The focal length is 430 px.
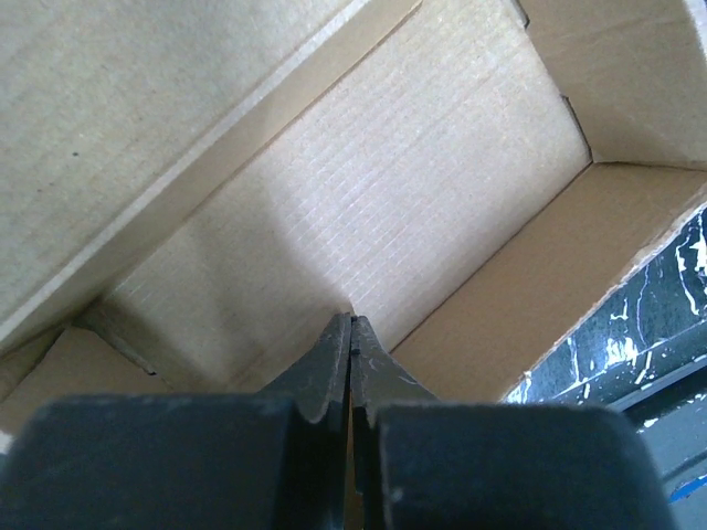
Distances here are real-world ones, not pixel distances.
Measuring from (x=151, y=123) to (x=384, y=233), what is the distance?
0.081 meters

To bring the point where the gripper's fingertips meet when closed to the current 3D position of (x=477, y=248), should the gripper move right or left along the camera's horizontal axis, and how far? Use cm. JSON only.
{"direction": "right", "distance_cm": 4.8}

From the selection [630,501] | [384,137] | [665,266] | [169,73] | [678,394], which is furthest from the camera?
[678,394]

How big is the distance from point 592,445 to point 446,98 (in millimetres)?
131

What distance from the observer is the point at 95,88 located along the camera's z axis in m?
0.091

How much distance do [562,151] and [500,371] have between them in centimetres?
8.8

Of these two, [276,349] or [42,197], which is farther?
[276,349]

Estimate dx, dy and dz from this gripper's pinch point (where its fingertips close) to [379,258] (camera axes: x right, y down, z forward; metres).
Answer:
(0.010, -0.023, 0.003)

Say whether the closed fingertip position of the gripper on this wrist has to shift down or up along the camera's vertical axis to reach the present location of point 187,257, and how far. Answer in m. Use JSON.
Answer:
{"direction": "up", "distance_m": 0.023}

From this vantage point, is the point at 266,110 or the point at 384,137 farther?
the point at 384,137

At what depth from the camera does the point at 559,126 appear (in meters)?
0.158

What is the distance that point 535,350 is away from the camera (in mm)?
130

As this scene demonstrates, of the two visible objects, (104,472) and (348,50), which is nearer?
(104,472)

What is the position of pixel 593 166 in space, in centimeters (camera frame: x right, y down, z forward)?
(9.2, -4.0, 16.4)

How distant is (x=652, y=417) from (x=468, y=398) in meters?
0.159

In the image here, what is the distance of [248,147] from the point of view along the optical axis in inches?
4.70

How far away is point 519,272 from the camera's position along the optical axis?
153 mm

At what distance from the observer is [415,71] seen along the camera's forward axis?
0.136m

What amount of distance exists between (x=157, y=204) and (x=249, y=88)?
35 mm

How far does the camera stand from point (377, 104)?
13.6cm

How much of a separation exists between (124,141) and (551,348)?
126 millimetres

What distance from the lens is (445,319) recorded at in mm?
159

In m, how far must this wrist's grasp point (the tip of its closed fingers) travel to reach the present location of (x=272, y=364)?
0.031

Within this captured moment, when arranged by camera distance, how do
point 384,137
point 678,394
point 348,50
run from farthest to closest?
1. point 678,394
2. point 384,137
3. point 348,50

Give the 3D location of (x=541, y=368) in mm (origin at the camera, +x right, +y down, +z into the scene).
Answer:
(84, 45, 193)

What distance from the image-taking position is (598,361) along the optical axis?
20.3 cm

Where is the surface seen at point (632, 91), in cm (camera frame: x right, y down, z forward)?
(8.5, -5.4, 13.0)
